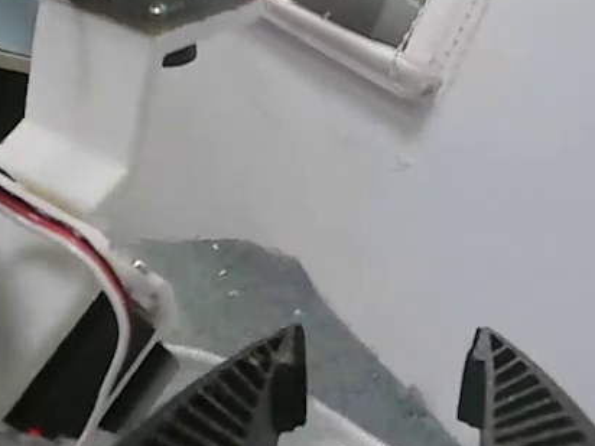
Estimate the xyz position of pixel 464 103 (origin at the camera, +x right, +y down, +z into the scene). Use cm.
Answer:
(14.3, -10.3, 54.6)

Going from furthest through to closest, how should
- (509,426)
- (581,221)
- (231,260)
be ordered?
(231,260) > (581,221) > (509,426)

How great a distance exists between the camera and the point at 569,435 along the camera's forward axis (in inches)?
3.54

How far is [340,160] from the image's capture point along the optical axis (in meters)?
0.66

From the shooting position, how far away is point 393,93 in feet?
2.00

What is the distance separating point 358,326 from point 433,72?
9.92 inches

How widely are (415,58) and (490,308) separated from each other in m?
0.23

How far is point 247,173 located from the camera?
30.65 inches

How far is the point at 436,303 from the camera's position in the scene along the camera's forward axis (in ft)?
1.84

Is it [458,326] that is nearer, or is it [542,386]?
[542,386]

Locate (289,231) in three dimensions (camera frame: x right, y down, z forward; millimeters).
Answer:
(-9, 9, 715)

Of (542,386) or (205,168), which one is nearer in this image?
(542,386)

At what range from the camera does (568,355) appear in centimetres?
46.9

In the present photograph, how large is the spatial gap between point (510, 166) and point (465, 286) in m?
0.11

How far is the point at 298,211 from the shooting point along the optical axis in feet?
2.31

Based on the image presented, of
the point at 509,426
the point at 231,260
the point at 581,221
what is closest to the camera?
the point at 509,426

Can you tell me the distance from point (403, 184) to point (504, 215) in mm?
112

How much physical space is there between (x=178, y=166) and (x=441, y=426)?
1.688ft

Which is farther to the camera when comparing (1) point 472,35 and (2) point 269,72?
(2) point 269,72

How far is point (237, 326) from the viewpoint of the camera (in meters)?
0.57

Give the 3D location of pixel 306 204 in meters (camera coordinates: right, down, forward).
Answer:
(0.010, -0.020, 0.696)

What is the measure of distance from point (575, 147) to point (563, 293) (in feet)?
0.36

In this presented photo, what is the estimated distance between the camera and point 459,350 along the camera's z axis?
54.4 cm
